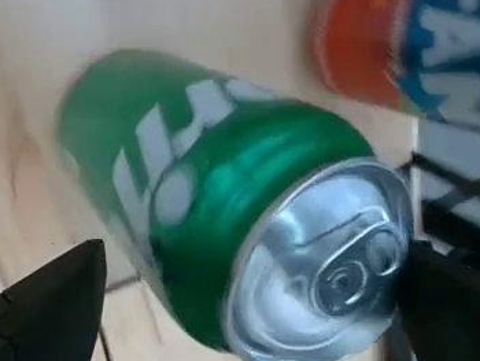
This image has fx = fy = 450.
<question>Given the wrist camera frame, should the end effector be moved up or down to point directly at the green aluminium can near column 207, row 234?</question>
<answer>up</answer>
